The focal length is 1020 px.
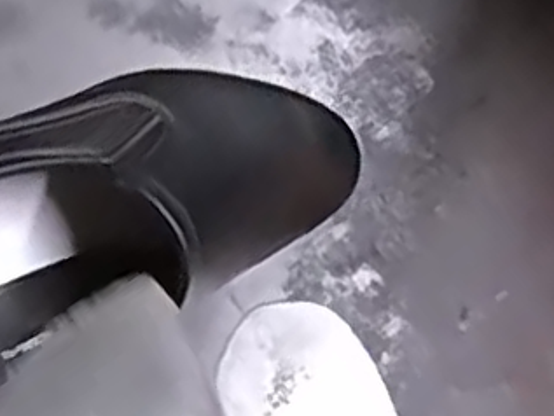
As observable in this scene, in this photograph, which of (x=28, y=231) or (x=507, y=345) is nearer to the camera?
(x=28, y=231)

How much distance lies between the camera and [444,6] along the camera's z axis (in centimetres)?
68.0

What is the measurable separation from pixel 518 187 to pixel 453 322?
96 mm

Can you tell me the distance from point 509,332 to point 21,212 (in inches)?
12.15

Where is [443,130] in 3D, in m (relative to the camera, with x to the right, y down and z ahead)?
(0.104, -0.049, 0.650)

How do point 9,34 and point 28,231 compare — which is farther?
point 9,34

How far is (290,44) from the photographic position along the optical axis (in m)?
0.665

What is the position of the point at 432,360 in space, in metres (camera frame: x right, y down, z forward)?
(0.089, 0.088, 0.605)

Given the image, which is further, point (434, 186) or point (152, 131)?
point (434, 186)

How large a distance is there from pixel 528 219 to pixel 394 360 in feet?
0.401

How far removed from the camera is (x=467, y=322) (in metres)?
0.614

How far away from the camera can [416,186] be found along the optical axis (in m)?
0.636

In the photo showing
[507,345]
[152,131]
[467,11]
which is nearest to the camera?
[152,131]

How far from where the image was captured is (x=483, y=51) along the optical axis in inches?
26.39

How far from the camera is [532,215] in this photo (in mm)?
637

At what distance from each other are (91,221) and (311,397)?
0.127 m

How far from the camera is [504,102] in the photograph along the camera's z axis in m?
0.662

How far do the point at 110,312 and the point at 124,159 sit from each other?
0.093 m

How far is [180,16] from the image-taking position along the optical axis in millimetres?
661

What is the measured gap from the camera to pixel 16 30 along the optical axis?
649 millimetres

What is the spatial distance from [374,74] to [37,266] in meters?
0.298

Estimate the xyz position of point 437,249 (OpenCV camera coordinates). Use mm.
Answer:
(96, 24, 626)

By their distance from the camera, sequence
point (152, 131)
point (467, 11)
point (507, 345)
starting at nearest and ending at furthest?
point (152, 131) → point (507, 345) → point (467, 11)
